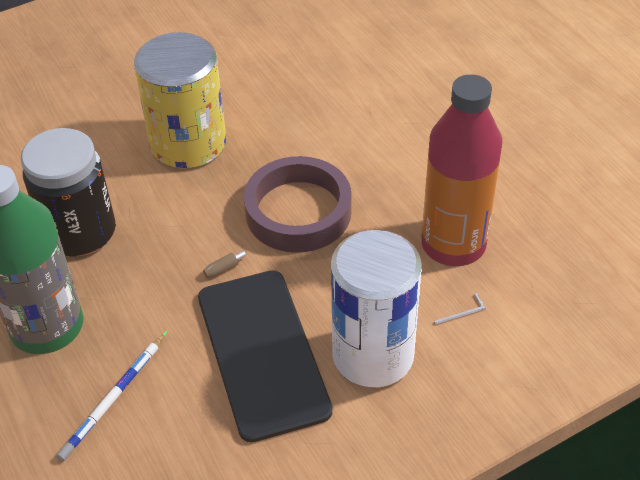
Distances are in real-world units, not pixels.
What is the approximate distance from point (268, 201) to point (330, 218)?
76mm

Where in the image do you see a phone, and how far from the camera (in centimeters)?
[264,356], 85.0 centimeters

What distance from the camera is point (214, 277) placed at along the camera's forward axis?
3.002 ft

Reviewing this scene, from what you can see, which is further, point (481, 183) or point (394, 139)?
point (394, 139)

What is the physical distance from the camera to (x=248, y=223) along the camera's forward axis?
947 millimetres

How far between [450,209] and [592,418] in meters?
0.201

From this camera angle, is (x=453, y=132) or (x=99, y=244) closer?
(x=453, y=132)

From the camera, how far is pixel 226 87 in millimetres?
1078

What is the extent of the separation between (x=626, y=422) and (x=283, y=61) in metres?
0.968

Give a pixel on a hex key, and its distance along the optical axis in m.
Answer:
[463, 313], 0.881 m

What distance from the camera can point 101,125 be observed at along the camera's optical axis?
1044mm

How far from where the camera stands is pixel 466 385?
83.8 cm

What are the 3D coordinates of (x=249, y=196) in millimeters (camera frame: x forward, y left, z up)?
(944, 63, 39)

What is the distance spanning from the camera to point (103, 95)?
1.074 meters

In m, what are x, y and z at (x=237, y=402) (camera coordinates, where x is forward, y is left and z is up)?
(0.822, 0.064, -0.127)

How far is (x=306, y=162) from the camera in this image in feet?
3.186

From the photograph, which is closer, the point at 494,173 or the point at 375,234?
the point at 375,234

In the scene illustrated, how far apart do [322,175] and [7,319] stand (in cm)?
30.9

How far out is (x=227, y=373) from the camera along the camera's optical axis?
33.07 inches
